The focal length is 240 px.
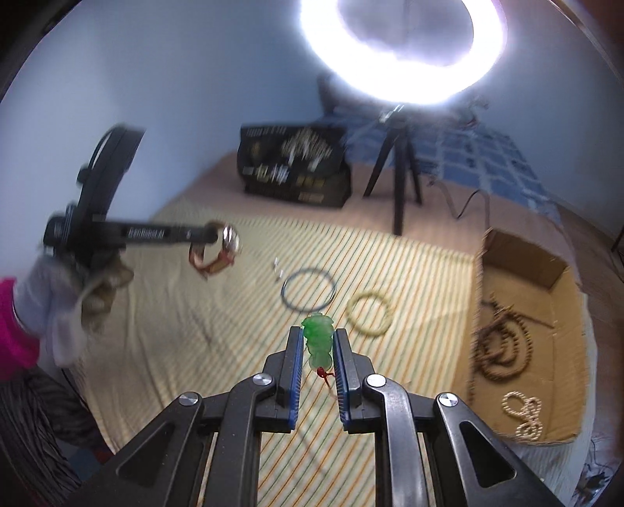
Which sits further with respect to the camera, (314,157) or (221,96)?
(221,96)

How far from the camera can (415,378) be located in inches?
8.50

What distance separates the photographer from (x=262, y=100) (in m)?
0.69

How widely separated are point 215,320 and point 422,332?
25.7cm

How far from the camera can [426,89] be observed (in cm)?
22.6

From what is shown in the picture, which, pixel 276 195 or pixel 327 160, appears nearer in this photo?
pixel 327 160

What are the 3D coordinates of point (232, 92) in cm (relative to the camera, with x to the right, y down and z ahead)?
(-25.6, -56.0, 56.8)

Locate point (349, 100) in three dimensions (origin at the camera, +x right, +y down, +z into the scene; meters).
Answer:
(0.167, -0.803, 0.918)

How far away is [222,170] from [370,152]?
42.7cm

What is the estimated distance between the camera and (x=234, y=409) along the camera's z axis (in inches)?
2.48

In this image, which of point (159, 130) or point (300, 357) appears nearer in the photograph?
point (300, 357)

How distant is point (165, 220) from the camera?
1.537ft

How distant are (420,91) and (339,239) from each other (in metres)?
0.26

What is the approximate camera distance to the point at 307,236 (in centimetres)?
37.9

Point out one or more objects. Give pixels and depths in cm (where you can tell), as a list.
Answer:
- green jade pendant (318,337): 12.7 cm
- blue bangle (308,291)
- pale bead bracelet (368,313)
- open cardboard box (561,296)

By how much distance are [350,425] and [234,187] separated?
0.56 meters

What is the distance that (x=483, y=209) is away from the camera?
1.296 ft

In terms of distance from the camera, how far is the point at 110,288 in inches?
6.20
